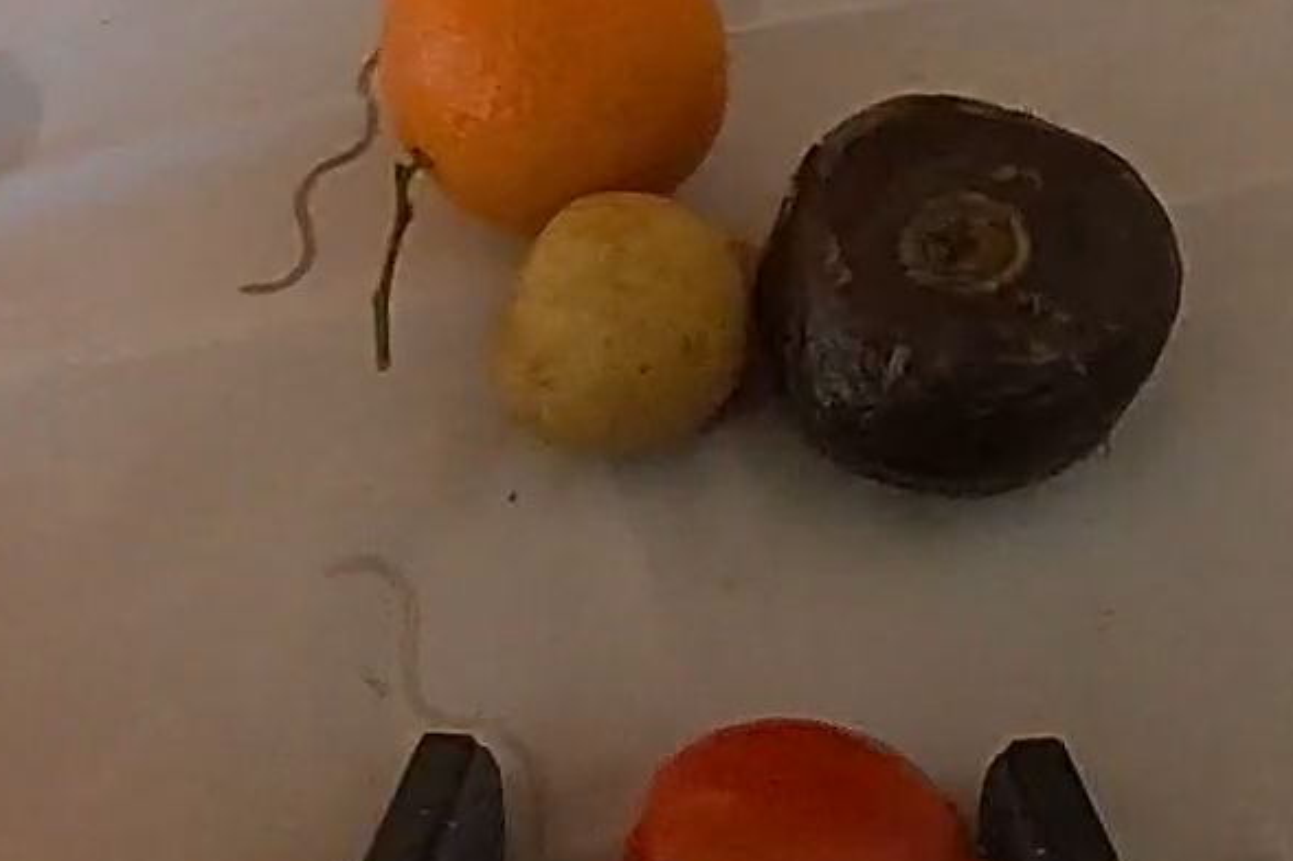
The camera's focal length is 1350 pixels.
Prompt: Measuring how far the small yellow fruit at (622, 321) is from the dark round fruit at (969, 295), with the tape's end hooked on the small yellow fruit at (622, 321), which way does the tape run across the photo: left or right?
Response: right

Prompt: If a robot asked for the item further left, in the camera's view, chose wrongly, which did it take, the dark round fruit at (969, 295) or the small yellow fruit at (622, 321)?
Response: the dark round fruit

